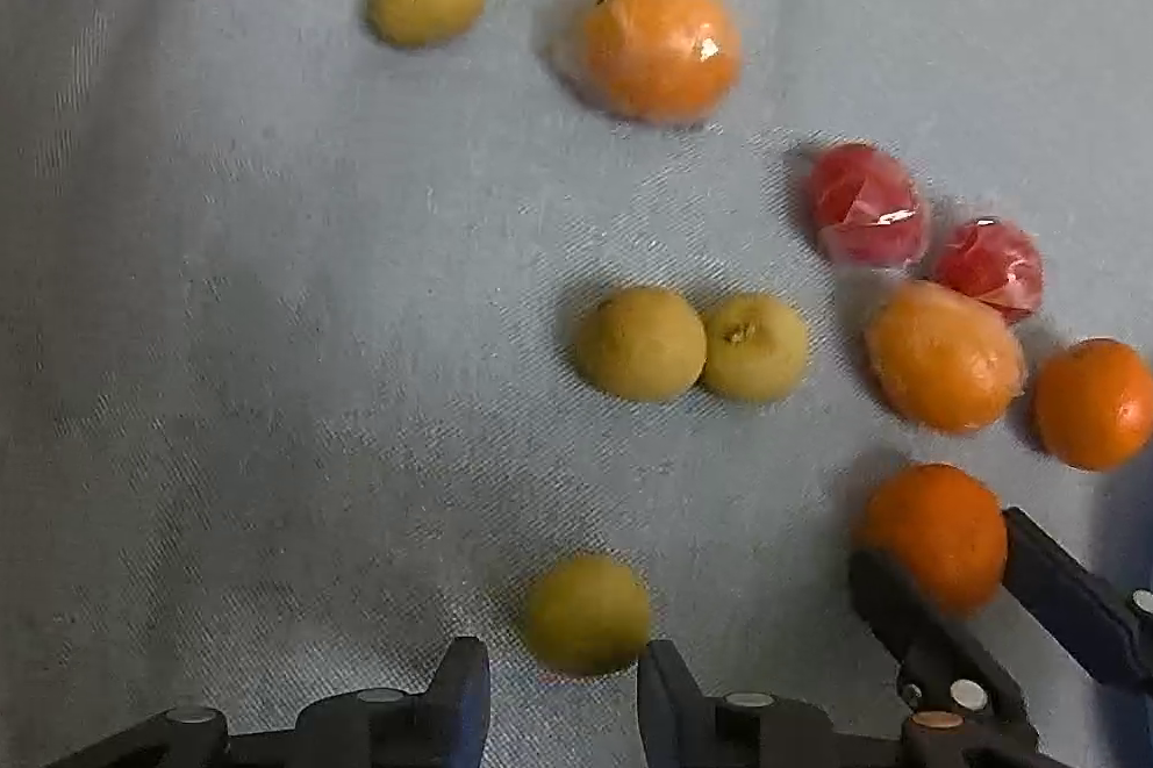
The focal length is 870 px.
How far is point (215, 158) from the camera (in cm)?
18.8
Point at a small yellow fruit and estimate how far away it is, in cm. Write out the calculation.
Location: (588, 614)
Opposite edges: (517, 631), (649, 600)
Span in the image = √((649 - 517)² + (631 - 600)²) = 136 px
Actual span ≈ 2.9 cm
Distance = focal length × actual span / span in the image = 870 × 2.9 / 136 = 18.6 cm
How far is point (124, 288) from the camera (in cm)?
18.0
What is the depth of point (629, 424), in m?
0.201
